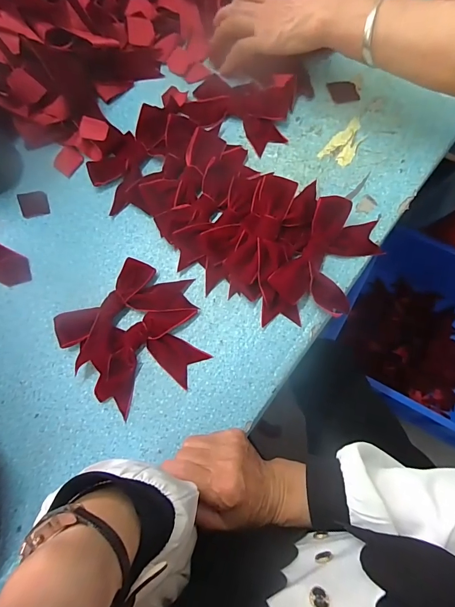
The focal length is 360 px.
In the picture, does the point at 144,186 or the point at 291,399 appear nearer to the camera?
the point at 144,186

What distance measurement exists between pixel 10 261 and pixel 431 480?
0.476 meters

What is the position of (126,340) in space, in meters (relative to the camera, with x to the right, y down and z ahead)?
(-0.105, 0.039, 0.373)

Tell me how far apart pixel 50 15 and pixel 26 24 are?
0.035 m

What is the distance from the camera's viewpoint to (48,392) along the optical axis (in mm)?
371

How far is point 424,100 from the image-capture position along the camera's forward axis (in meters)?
0.440

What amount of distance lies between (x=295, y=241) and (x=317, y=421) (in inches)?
29.66

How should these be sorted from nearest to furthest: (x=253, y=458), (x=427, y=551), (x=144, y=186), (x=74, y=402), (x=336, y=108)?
1. (x=427, y=551)
2. (x=253, y=458)
3. (x=74, y=402)
4. (x=144, y=186)
5. (x=336, y=108)

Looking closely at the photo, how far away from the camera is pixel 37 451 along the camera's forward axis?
35.4 centimetres

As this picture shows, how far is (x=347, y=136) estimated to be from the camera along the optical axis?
43.9 centimetres

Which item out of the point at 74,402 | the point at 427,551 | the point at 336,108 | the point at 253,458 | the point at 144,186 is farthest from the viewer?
the point at 336,108

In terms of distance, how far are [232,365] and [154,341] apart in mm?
86

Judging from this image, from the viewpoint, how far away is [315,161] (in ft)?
1.422

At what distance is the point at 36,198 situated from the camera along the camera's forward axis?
0.435 meters

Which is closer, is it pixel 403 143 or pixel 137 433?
pixel 137 433

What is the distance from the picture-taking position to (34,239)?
0.421m

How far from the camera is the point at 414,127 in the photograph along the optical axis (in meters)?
0.434

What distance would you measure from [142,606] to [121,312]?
0.824ft

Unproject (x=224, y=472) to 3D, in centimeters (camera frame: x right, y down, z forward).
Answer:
(-0.3, 13.8, 29.3)

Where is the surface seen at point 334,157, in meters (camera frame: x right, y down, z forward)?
(0.129, -0.177, 0.433)

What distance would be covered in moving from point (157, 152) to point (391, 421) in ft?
2.901

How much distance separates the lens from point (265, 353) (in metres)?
0.373
